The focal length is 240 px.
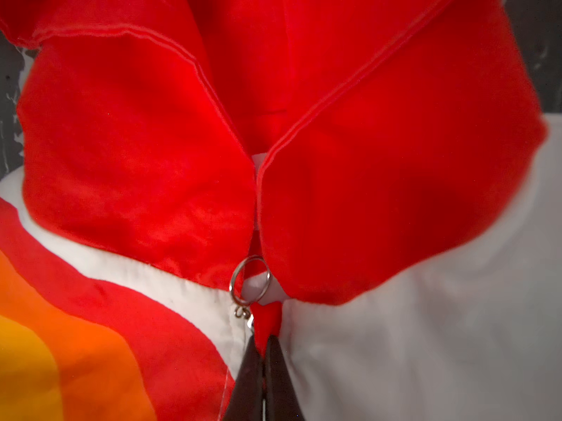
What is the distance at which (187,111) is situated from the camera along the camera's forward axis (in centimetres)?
9.7

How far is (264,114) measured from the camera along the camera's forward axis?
100mm

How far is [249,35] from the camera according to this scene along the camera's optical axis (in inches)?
3.91

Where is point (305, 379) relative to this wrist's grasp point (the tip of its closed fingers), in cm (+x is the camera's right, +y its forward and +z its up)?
(1.6, 0.7, -1.6)

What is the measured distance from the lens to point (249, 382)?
6.8cm

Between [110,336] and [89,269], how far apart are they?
31 millimetres

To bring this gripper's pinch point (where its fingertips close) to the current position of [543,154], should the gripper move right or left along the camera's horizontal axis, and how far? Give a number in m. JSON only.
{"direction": "right", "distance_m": 0.102}

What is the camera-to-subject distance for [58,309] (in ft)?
0.331

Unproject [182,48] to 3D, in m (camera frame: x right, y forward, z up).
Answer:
(-0.036, 0.084, 0.055)

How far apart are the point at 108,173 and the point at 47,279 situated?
0.056 m

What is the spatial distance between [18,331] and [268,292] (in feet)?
0.381

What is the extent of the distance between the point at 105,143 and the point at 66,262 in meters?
0.054

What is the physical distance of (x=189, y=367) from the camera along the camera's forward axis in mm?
108

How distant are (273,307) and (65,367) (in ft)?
0.328

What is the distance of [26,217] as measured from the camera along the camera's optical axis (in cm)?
10.2

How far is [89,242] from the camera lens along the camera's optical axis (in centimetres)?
9.6

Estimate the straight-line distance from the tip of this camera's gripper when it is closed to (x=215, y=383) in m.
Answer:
0.037

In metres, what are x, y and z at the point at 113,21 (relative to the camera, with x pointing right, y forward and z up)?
(-0.062, 0.084, 0.065)

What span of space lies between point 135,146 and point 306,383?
11.9 cm

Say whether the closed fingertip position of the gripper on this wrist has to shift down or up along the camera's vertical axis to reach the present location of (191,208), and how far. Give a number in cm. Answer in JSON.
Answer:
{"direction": "up", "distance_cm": 5.3}

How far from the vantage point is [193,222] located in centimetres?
10.1

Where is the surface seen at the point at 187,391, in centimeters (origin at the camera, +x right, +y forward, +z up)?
(-4.4, 10.6, -7.9)
